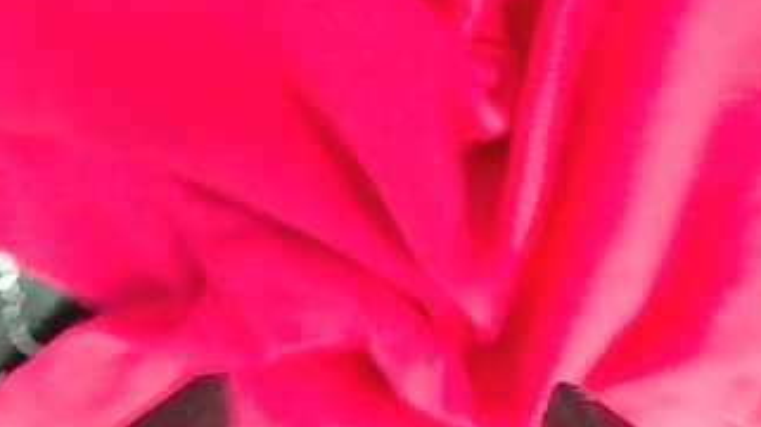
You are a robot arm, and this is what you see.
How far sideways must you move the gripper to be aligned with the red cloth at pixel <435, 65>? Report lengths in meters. 0.007 m right
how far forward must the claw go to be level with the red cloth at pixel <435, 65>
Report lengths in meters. 0.037 m
